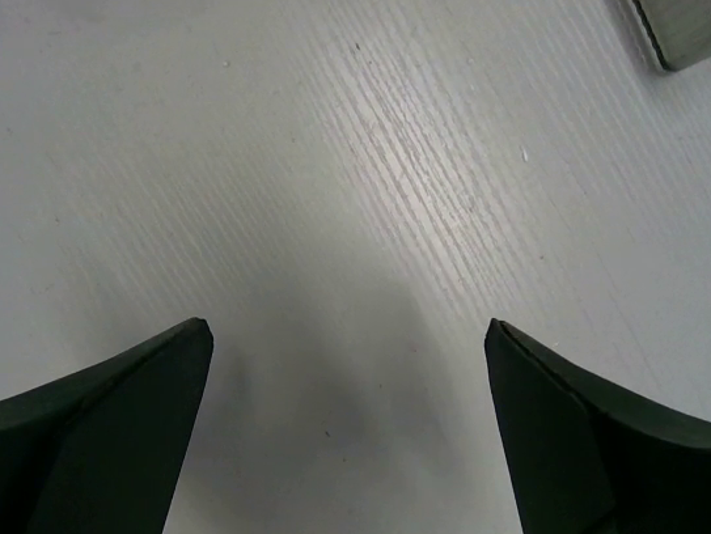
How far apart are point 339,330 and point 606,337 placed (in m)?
0.12

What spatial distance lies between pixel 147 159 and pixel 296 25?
0.08 metres

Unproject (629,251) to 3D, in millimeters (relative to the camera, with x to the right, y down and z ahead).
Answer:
(118, -6, 217)

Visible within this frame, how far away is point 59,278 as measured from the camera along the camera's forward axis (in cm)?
21.9

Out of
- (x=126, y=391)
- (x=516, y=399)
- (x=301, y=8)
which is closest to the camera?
(x=126, y=391)

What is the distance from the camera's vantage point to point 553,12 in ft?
0.69

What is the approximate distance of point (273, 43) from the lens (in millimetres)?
213

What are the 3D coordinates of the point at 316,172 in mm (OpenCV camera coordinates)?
(-16, -40, 216)

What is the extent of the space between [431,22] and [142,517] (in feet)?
0.66

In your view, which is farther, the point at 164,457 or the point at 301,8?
the point at 301,8

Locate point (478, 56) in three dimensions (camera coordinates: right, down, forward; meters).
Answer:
(0.051, -0.087, 0.213)

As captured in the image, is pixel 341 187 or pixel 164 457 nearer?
pixel 164 457

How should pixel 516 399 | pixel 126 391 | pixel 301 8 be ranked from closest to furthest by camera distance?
pixel 126 391
pixel 516 399
pixel 301 8

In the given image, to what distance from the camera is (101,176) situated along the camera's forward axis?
0.709ft

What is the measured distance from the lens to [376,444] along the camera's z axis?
0.730 ft

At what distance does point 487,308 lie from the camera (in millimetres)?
219

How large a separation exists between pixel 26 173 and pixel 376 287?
154 mm

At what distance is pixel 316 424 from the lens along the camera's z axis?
0.729 feet

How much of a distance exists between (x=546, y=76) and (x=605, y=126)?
0.03m

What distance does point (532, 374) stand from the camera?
109mm

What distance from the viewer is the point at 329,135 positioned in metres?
0.21

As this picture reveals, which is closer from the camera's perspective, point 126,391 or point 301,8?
point 126,391

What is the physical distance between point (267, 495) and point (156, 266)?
11.1 centimetres
